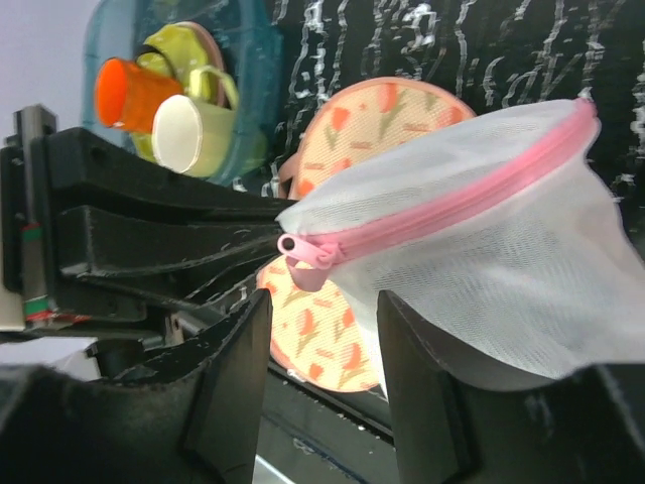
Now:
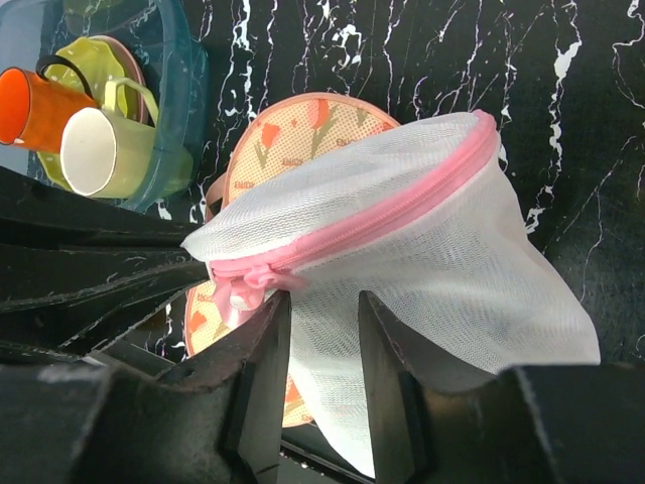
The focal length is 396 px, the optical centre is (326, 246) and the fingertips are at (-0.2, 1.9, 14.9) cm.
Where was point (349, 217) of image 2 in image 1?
[414, 207]
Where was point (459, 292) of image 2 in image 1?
[522, 289]
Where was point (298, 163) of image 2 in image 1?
[366, 147]
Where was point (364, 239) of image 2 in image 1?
[426, 229]
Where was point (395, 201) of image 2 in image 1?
[461, 194]
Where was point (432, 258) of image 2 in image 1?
[495, 253]
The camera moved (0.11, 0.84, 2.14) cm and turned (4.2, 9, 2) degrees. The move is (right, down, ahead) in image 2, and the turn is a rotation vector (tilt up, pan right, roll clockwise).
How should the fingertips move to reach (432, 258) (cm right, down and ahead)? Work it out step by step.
Same point in image 1: (495, 253)
Lens distortion: small
Corrected for the turn = (495, 253) rotated by (-4.2, -9, -2) degrees = (427, 276)
Shift in y = 276 - 258 = 18 px
Pixels from centre = 276 - 246 = 30 px
Depth = (focal length · move down - pixels from centre · move ahead) / shift = (396 · 0.84 - 30 · 2.14) / 18 = (332.64 - 64.2) / 18 = 268.44 / 18 = 14.9 cm
Right of the camera = (x - centre x) · depth / focal length = (432 - 326) · 14.9 / 396 = 4.0 cm
Down from the camera = (y - centre y) · depth / focal length = (258 - 246) · 14.9 / 396 = 0.5 cm
From the fingertips = (right, down, depth) - fingertips = (4.0, 0.5, 14.9) - (-0.2, 1.9, 14.9) = (4.2, -1.4, 0.0) cm
Would closing now pinch that exact spot? maybe
